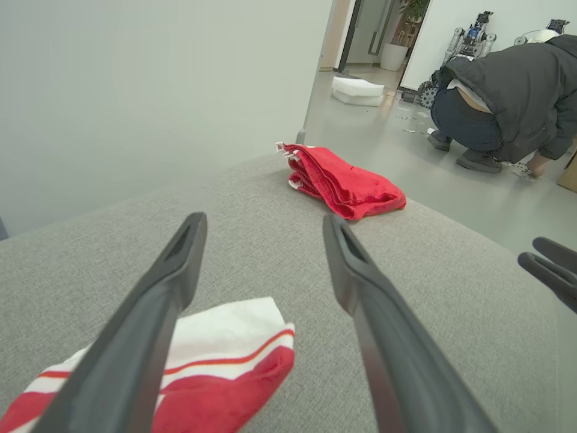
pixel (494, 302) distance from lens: 13.9 in
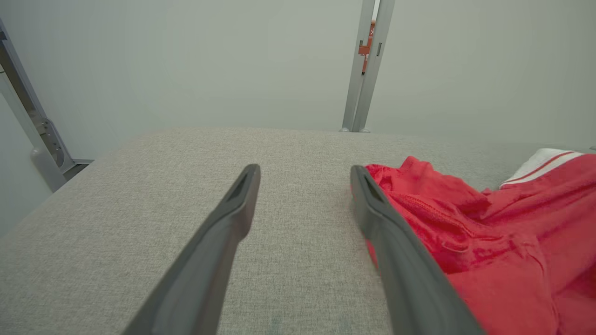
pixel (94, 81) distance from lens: 25.5 in
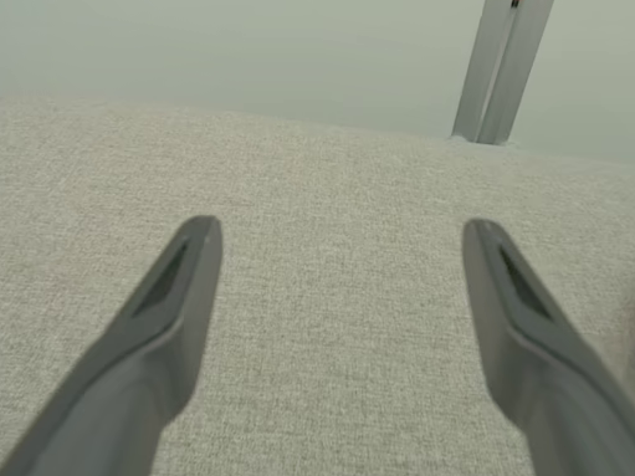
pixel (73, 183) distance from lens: 13.5 in
